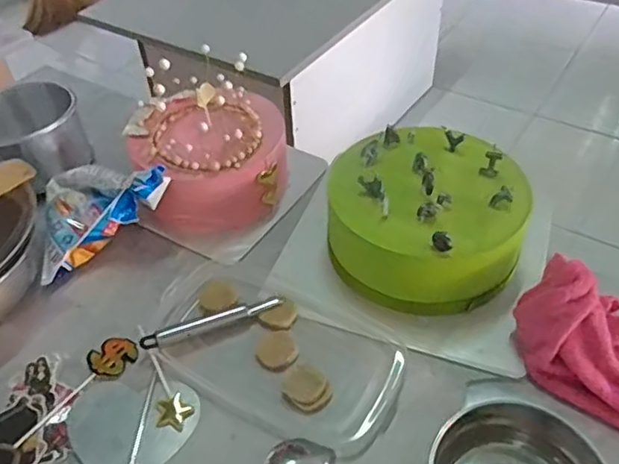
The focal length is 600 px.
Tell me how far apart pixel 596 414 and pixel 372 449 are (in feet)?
0.628

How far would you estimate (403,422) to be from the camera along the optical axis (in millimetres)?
510

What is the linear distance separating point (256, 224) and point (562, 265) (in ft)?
1.077

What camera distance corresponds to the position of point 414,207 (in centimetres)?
56.5

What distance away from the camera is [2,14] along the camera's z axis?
7.198 feet

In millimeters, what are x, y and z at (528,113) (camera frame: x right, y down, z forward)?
(624, -340, 1702)

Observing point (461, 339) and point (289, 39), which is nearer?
point (461, 339)

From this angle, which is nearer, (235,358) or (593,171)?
(235,358)

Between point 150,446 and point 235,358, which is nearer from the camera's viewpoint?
point 150,446

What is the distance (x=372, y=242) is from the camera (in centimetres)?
56.8

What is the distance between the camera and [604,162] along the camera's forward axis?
1501 mm

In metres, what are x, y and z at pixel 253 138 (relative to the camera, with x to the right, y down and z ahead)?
(-0.061, -0.103, 0.654)

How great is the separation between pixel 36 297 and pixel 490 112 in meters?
1.411

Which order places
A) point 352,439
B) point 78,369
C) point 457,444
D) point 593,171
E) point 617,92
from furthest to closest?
point 617,92 > point 593,171 > point 78,369 > point 352,439 > point 457,444

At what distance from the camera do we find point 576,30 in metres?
2.063

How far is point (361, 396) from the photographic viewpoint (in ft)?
1.738

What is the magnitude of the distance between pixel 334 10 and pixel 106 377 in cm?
121.8

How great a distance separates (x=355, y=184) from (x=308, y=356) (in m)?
0.173

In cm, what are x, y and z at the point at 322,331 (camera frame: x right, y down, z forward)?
(1.3, 9.7, 57.8)

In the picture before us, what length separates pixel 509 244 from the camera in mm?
548

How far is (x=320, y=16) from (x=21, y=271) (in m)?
1.121

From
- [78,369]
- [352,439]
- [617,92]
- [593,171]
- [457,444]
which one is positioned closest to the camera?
[457,444]

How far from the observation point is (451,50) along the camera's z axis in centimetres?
193.9
